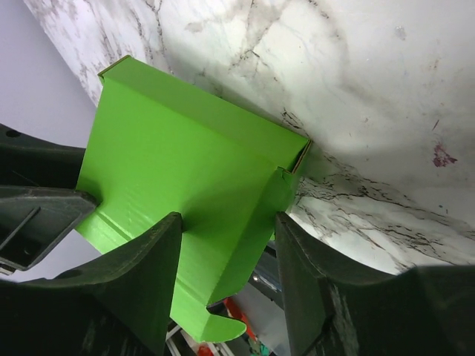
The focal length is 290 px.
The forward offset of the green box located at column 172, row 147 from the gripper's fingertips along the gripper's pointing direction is 28 millimetres.
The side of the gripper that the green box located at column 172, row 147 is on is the left.
